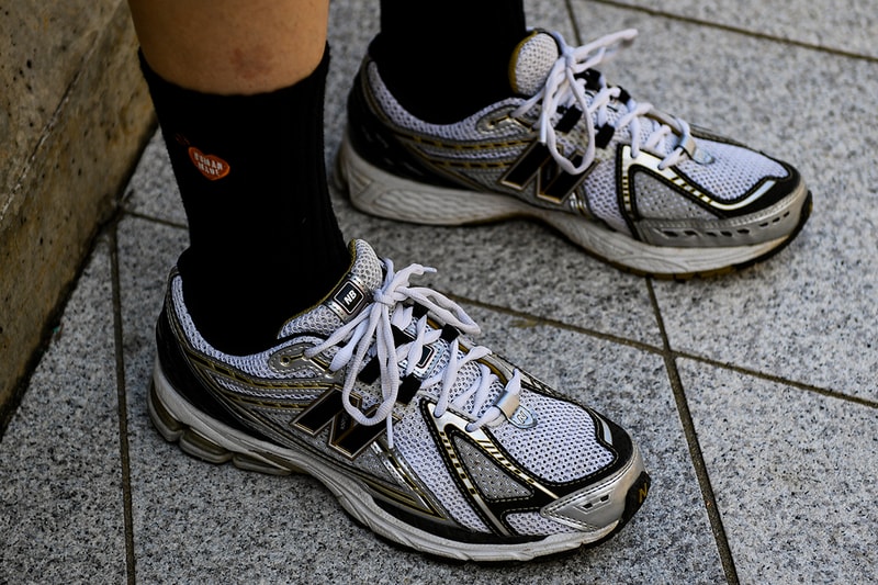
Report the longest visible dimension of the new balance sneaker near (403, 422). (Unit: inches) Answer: Roughly 11 inches at its longest.
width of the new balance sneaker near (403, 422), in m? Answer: I'd put it at 0.13 metres.
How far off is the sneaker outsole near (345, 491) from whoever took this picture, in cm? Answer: Looks like 77 centimetres.
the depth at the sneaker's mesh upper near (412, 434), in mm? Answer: Somewhere near 741 millimetres.
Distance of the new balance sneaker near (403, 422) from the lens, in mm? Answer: 739 millimetres or so.
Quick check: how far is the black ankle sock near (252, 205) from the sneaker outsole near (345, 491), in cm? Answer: Roughly 18 centimetres.
